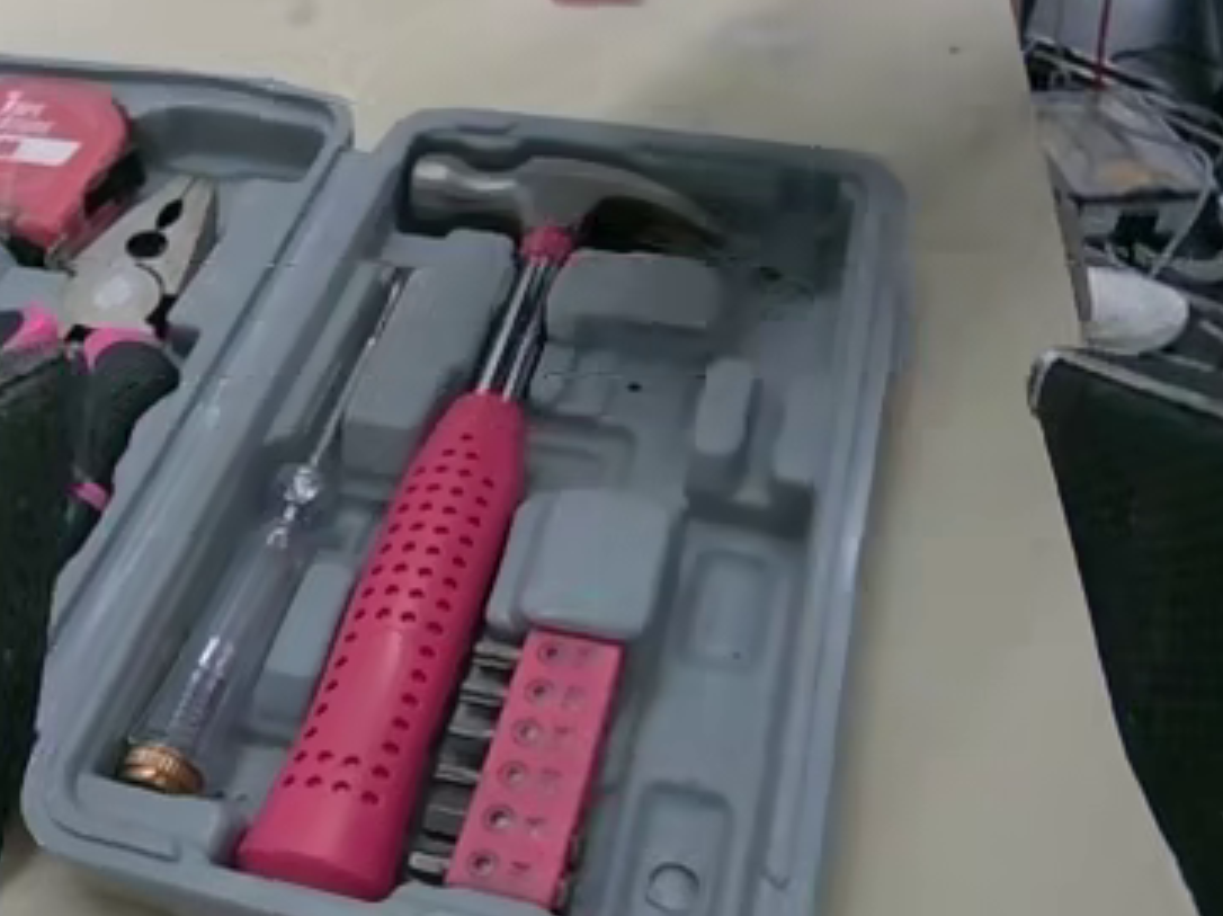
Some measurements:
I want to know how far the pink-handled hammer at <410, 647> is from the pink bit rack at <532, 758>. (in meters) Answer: ~0.027 m
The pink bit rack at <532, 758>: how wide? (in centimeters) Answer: ~1.6 cm
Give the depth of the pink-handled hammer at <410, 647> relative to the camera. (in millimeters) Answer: ~213 mm
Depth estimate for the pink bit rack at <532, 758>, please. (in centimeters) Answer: ~20.3 cm
